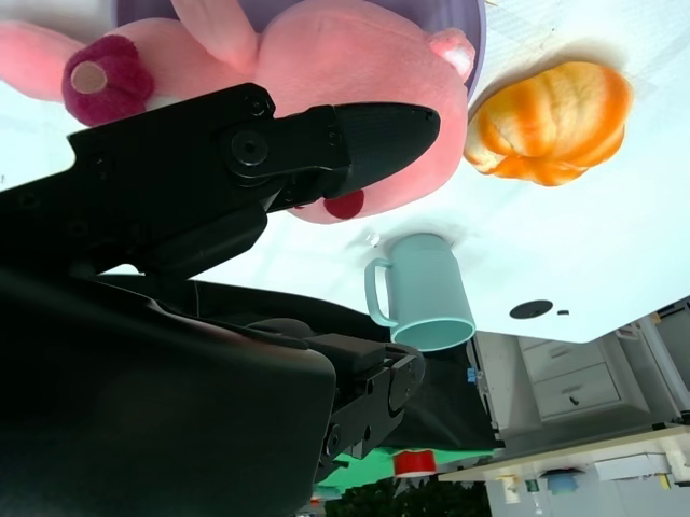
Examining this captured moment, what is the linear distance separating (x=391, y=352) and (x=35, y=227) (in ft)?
0.328

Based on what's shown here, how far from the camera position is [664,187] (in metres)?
0.386

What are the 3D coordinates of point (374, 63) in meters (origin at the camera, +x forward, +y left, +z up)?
(0.177, -0.011, 0.083)

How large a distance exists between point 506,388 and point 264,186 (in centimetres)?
232.8

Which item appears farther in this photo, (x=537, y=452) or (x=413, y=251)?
(x=537, y=452)

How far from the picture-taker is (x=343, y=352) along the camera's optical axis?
0.113 m

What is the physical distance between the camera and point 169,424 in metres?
0.060

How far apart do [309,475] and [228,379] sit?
0.031m

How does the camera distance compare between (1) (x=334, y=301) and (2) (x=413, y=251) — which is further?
(1) (x=334, y=301)

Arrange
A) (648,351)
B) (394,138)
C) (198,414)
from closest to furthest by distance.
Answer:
(198,414) < (394,138) < (648,351)

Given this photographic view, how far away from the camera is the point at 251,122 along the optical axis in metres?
0.081

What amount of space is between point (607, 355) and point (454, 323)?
1.833 meters

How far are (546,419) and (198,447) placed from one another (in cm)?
223.6

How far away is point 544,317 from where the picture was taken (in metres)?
0.624

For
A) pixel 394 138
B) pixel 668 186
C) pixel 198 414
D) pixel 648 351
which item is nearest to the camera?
pixel 198 414

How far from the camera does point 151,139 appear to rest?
71 millimetres

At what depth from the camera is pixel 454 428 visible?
0.981 m

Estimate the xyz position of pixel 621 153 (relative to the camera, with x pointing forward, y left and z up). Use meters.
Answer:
(0.344, -0.224, 0.089)

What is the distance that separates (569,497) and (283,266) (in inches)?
95.52

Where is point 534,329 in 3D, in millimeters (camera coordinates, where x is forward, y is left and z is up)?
(660, -290, -105)

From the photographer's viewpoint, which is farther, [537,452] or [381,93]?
[537,452]

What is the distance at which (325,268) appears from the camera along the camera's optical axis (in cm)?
47.1

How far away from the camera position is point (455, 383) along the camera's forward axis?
1.040m
